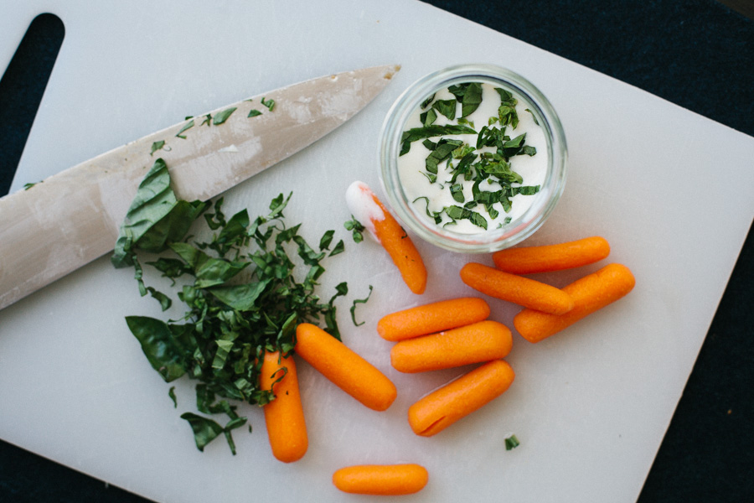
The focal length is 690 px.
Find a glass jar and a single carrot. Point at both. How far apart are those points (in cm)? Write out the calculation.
Glass jar: pixel (418, 212), depth ≈ 28.6 cm
Single carrot: pixel (452, 348), depth ≈ 30.5 cm
Gap in the image plane ≈ 6.1 cm
Depth gap = 30.5 - 28.6 = 1.9 cm
Straight-line distance = √(gap in the image plane² + depth gap²) = √(6.1² + 1.9²) = 6.4 cm
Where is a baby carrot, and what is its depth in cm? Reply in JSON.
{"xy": [432, 318], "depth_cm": 30.9}
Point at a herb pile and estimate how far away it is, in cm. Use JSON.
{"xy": [222, 294], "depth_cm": 31.0}
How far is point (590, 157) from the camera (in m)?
0.33
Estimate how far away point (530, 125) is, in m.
0.29
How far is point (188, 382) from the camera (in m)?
0.32
